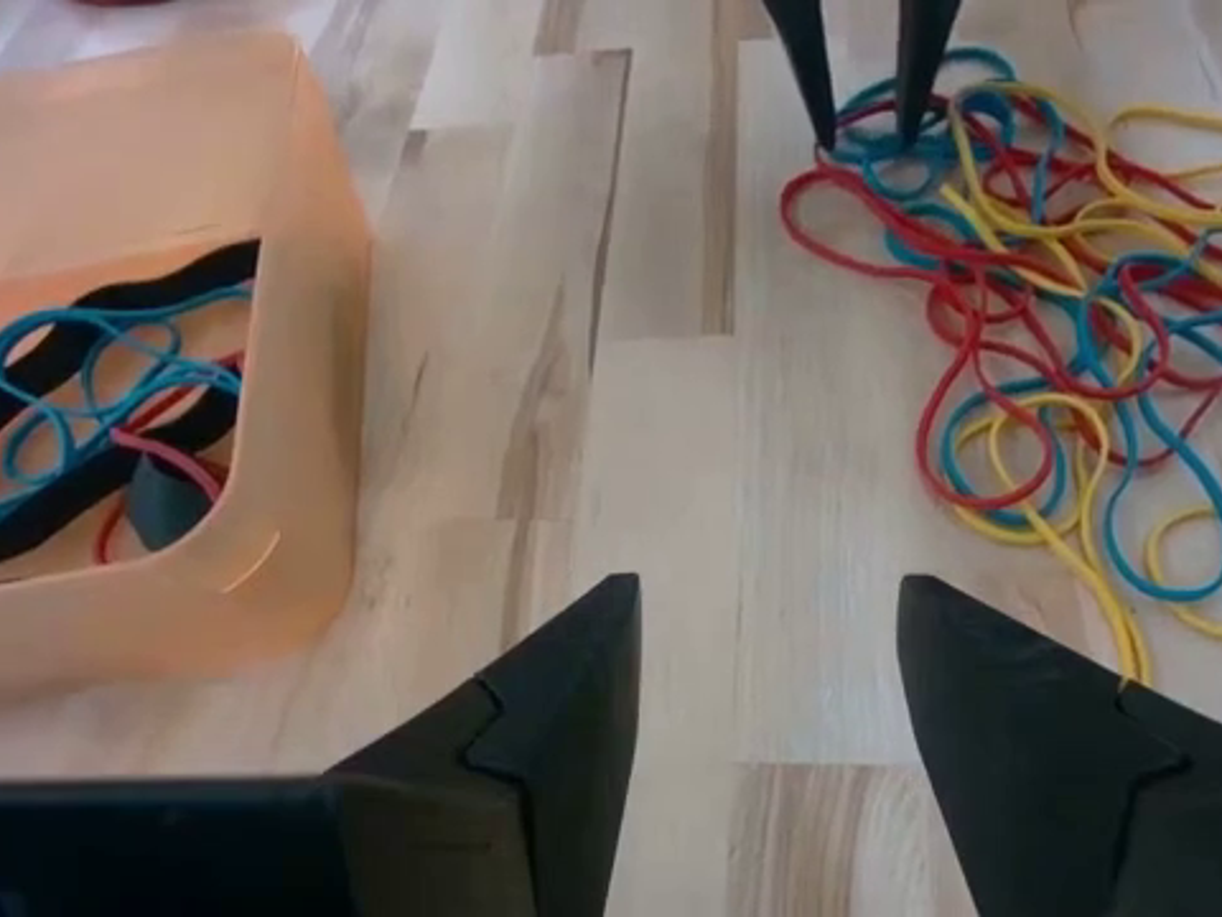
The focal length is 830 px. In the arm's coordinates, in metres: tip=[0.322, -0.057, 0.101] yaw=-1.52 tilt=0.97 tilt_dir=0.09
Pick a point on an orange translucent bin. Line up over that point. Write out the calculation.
Orange translucent bin: at (70, 177)
Where the gripper would land: (765, 794)
Gap right in the image ≈ -0.227 m
Gap up in the image ≈ 0.191 m
Image right, in the arm's axes = (cos(yaw), sin(yaw)) = (cos(-1.52), sin(-1.52)) = (0.051, -0.999)
Image up, in the arm's axes = (-sin(yaw), cos(yaw)) = (0.999, 0.051)
Move = gap right * image right + gap up * image up = -0.227 * (0.051, -0.999) + 0.191 * (0.999, 0.051) = (0.179, 0.237) m
Target = tip + move = (0.322, -0.057) + (0.179, 0.237) = (0.501, 0.180) m
Length of the move = sqrt(0.179^2 + 0.237^2) = 0.297 m
Lined up already (within 0.02 m)? 0.297 >= 0.02, so no
